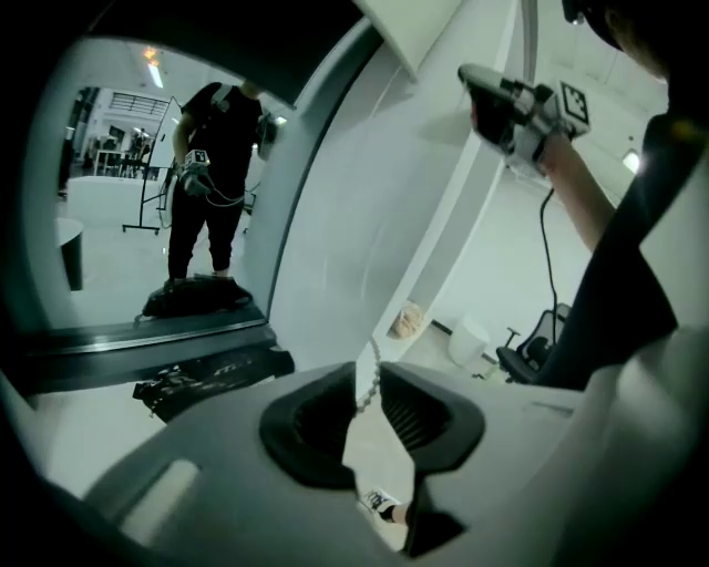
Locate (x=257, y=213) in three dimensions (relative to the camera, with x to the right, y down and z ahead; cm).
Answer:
(-40.9, -26.8, 58.2)

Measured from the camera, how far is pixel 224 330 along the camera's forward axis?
0.40m

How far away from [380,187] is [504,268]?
98.36 inches

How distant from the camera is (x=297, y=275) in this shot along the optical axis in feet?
1.39

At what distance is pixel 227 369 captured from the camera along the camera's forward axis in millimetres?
263

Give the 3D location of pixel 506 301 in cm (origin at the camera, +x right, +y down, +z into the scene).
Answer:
(205.6, 30.9, 187.3)

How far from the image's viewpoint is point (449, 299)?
2.30 metres

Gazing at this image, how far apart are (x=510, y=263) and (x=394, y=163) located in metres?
2.51

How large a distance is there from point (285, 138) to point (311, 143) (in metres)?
0.21

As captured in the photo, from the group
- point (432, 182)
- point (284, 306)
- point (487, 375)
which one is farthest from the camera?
point (487, 375)

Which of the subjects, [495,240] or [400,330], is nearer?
[400,330]

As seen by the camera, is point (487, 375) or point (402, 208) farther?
point (487, 375)

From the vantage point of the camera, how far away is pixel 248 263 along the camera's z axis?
24.80 inches

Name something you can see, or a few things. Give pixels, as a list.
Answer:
- chain [366, 399]
- standing person [216, 166]

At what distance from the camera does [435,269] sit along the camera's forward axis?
96.9 centimetres

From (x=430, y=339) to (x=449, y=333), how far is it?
0.53 meters

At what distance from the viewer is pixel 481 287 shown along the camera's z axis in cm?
204.6

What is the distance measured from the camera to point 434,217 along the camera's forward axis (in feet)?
0.78
